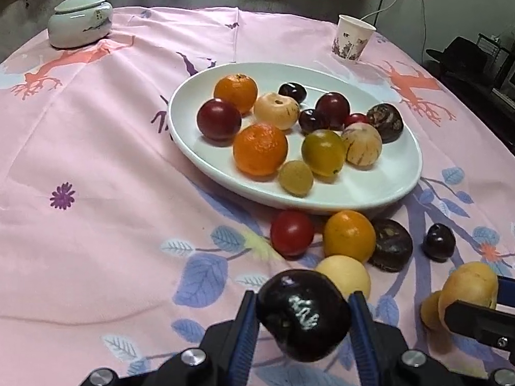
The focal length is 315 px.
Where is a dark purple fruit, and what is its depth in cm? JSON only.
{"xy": [303, 322], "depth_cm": 10.2}
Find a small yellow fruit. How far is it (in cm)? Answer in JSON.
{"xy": [429, 309], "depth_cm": 19.9}
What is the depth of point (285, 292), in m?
0.105
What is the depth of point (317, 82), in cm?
38.2
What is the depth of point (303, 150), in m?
0.264
